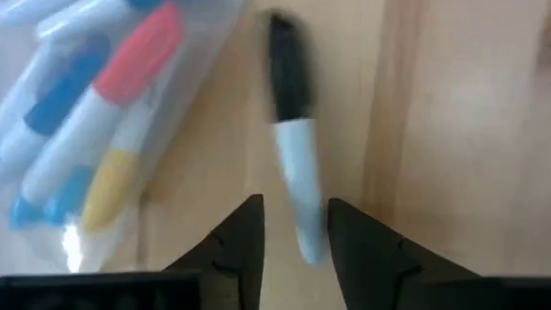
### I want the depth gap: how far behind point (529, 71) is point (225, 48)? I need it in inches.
1.0 inches

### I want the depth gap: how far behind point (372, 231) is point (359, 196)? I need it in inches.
1.0 inches

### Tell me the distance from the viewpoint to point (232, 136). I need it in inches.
4.5 inches

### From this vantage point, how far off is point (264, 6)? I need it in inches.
4.2 inches

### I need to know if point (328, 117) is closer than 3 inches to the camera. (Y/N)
N

